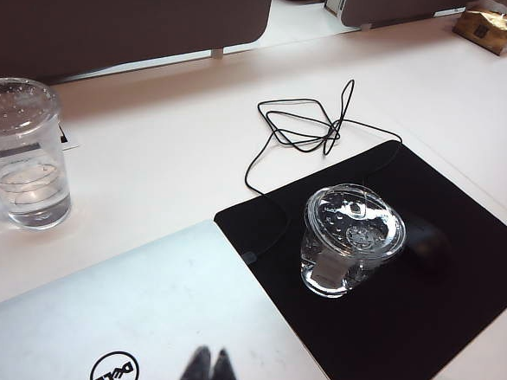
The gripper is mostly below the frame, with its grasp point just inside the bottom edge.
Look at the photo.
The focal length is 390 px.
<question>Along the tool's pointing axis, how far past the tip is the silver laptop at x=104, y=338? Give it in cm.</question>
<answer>19.2 cm.</answer>
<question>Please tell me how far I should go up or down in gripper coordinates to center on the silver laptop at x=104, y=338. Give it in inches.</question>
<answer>8.0 in down.</answer>
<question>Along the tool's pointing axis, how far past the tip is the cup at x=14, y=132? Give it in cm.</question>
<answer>26.8 cm.</answer>
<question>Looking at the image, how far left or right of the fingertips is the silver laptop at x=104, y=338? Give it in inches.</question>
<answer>5.0 in left.</answer>
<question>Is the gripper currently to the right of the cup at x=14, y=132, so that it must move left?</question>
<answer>Yes.</answer>
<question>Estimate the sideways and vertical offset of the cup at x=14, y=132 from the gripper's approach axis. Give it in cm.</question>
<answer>20.1 cm left; 3.2 cm down.</answer>
